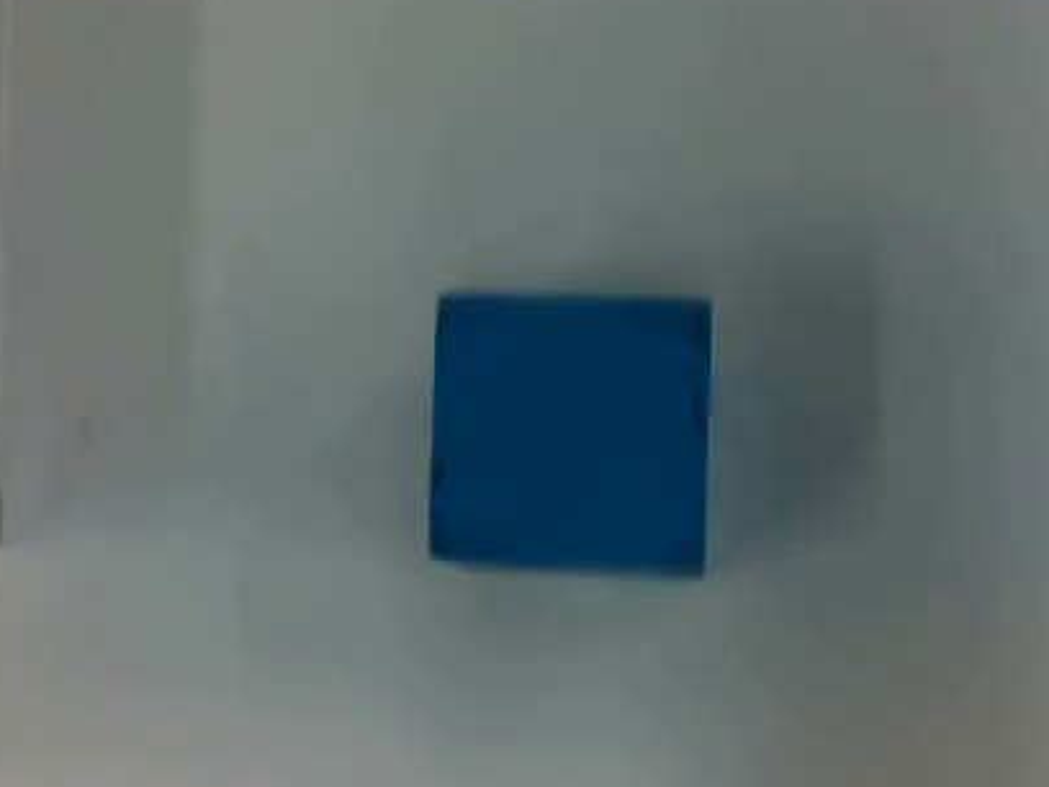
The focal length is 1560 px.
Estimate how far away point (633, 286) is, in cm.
33.1
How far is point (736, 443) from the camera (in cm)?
32.7
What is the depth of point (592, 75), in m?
0.334
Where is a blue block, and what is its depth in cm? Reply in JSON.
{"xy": [572, 433], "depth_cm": 27.8}
